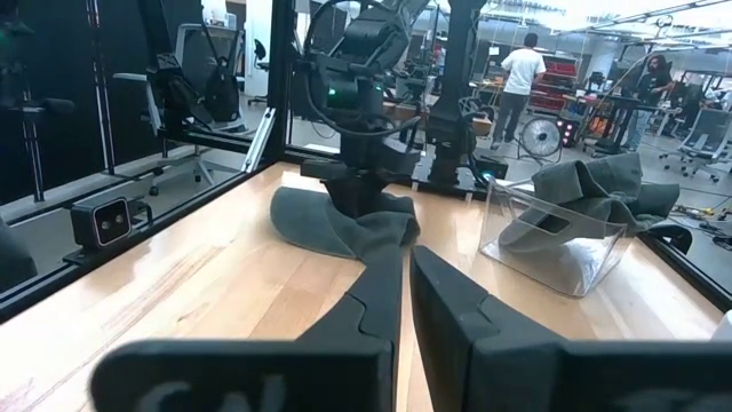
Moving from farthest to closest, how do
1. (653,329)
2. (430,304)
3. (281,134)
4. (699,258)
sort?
(281,134) → (699,258) → (653,329) → (430,304)

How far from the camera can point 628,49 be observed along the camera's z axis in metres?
3.881

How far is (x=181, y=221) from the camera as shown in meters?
0.517

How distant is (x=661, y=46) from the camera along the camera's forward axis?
3.853m

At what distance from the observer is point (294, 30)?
2.439 ft

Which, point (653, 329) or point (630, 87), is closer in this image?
point (653, 329)

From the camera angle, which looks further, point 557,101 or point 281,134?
point 557,101

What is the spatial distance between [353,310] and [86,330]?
0.351 metres

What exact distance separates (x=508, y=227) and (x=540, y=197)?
0.198 ft

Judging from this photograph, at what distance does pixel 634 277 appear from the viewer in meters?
0.567

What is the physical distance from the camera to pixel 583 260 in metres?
0.494

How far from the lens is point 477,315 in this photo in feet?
0.217

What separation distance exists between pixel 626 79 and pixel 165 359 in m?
5.020

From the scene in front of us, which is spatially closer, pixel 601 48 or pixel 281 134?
pixel 281 134

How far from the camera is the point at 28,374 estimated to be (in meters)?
0.267

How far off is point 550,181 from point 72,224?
22.32 inches

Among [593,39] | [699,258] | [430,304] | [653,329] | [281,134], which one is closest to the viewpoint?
[430,304]

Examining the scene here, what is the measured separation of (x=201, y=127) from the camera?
3.318 ft

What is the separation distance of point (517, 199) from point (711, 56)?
16.356ft

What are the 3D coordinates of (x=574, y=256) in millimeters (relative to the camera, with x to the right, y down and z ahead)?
(285, 67, 504)

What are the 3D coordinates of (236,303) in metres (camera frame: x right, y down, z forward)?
(-0.130, 0.097, 0.373)

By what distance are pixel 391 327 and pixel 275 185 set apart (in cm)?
67.5

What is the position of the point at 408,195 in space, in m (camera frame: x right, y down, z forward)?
(0.089, -0.026, 0.772)
